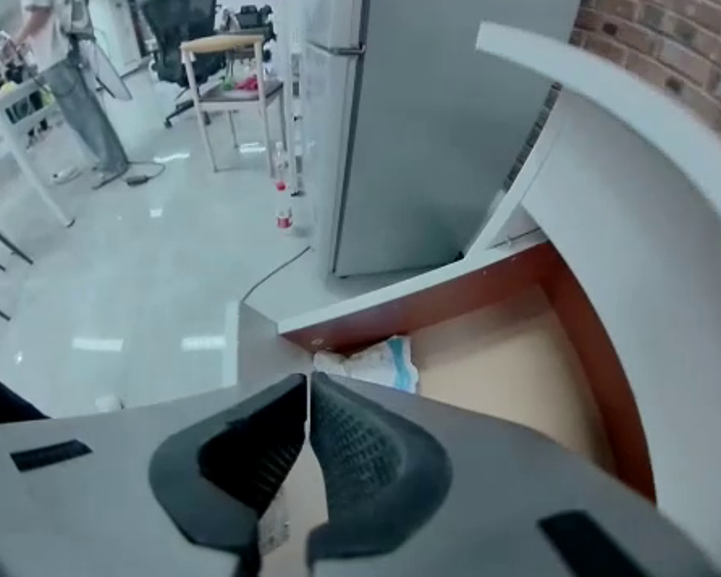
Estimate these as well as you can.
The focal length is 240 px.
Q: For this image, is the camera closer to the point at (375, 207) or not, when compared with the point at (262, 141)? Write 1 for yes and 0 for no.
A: 1
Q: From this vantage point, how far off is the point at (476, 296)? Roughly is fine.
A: The depth is 28 centimetres.
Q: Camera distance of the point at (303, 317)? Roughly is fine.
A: About 24 centimetres from the camera.
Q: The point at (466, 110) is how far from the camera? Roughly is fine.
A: It's about 48 centimetres away.
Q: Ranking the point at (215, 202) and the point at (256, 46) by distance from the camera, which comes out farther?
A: The point at (215, 202), I'd say.
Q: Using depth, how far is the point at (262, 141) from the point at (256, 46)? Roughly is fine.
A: Close to 87 centimetres.
